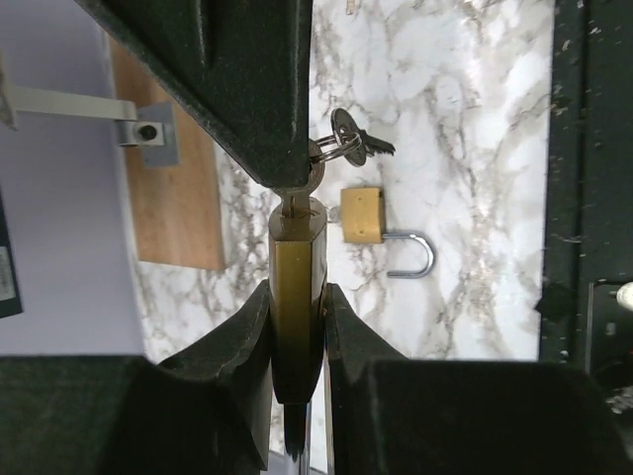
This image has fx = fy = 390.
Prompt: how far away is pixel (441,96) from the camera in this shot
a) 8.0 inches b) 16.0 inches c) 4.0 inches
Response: b

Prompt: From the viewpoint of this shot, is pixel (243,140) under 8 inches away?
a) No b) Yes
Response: b

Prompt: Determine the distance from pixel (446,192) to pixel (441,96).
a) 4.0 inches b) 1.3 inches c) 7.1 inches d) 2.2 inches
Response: a

